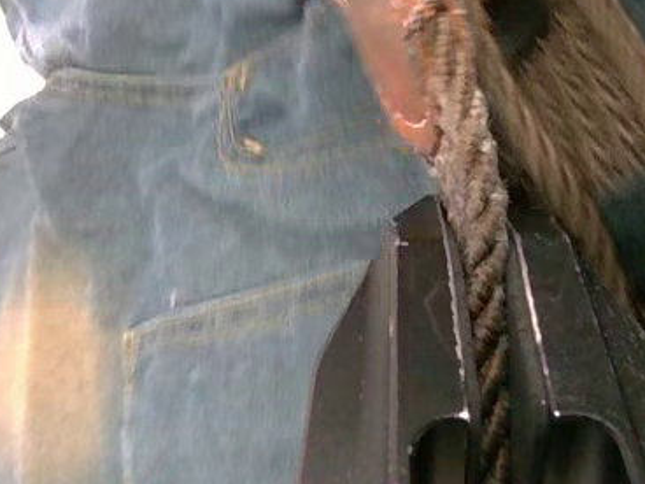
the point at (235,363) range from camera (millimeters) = 211
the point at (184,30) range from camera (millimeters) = 246
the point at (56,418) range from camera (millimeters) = 294
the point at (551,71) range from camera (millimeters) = 93
